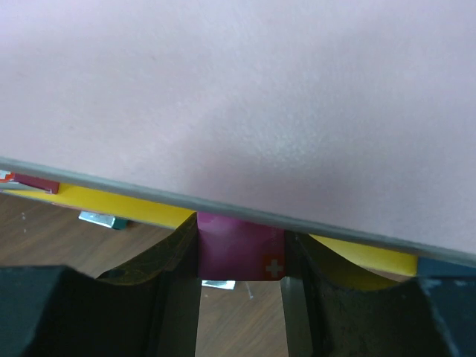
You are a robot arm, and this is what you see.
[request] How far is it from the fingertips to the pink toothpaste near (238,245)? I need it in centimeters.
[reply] 3 centimeters
